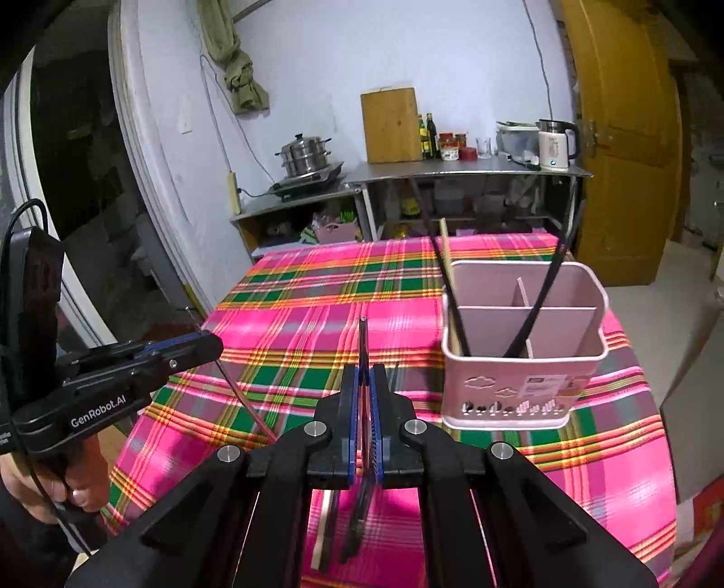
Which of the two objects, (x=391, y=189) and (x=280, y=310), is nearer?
(x=280, y=310)

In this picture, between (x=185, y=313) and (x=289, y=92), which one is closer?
(x=289, y=92)

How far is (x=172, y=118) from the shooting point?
34.43 inches

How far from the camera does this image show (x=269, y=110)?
1.386 m

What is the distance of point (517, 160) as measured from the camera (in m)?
1.105

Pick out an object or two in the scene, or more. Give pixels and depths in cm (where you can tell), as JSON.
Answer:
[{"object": "cutting board", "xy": [392, 124], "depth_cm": 130.4}, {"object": "kettle", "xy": [554, 144], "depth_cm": 83.3}, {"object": "steel counter", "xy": [452, 169], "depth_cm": 109.4}, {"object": "pink divided utensil holder", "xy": [511, 375], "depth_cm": 19.5}, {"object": "steamer pot", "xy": [305, 156], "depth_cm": 125.8}, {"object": "dark chopstick", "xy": [363, 339]}]

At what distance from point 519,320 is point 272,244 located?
1.503 metres

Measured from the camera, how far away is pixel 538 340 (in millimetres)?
219

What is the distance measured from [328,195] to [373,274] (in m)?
0.812

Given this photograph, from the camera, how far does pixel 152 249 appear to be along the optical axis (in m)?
1.589

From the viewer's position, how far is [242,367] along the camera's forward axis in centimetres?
40.2

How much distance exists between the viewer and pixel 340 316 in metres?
0.450

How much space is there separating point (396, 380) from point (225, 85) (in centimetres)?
183.0

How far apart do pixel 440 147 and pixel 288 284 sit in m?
1.244

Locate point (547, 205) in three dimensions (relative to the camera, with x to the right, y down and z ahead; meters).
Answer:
(1.105, -0.583, 1.297)

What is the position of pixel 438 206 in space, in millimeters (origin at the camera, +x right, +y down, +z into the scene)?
(442, -554, 1467)

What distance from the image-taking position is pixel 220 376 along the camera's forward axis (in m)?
0.392

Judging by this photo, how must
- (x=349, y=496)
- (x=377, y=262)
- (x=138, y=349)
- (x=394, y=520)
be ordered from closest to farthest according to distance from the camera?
1. (x=138, y=349)
2. (x=394, y=520)
3. (x=349, y=496)
4. (x=377, y=262)
